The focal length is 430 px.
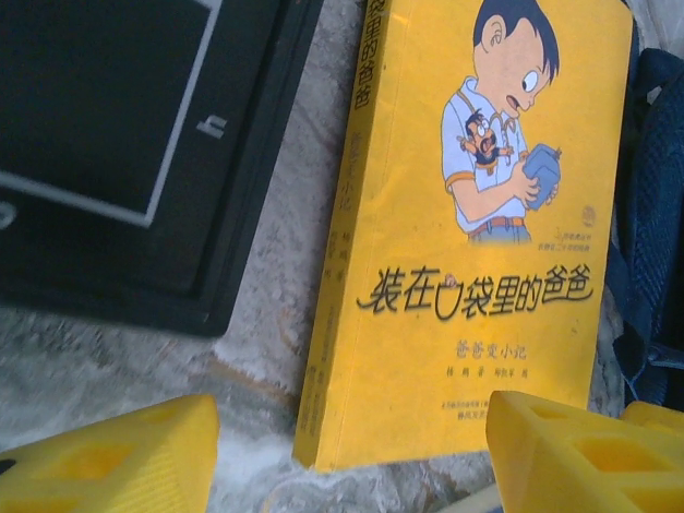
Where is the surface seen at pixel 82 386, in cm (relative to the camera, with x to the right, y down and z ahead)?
(-6.3, 3.2, 10.3)

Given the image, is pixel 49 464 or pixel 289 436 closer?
pixel 49 464

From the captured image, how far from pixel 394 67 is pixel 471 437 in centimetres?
13.4

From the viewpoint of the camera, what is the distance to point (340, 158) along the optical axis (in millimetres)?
139

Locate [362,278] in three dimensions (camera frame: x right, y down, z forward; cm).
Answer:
(0.6, 0.7, 12.9)

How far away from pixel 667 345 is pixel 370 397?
0.716 feet

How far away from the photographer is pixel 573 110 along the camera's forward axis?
0.584 ft

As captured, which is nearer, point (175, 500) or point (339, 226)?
point (175, 500)

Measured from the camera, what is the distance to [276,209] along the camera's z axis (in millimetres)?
127

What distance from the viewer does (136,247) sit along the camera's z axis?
7.2cm

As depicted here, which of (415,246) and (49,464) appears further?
(415,246)

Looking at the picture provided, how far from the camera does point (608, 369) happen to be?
252mm

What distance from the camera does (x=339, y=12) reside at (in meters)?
0.13

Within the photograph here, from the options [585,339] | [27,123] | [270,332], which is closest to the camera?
[27,123]

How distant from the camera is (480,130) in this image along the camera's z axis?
14.9cm

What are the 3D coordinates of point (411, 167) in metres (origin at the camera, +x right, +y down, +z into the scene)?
(0.022, -0.028, 0.136)

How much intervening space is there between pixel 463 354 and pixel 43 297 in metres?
0.13

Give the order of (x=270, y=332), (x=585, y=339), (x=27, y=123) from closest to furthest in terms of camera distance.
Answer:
(x=27, y=123)
(x=270, y=332)
(x=585, y=339)

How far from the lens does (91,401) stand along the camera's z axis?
0.341 feet

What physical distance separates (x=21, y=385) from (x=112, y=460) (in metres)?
0.04

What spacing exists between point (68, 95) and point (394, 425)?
0.12 metres

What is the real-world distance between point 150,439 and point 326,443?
67mm

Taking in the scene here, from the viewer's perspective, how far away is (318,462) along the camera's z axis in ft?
0.41
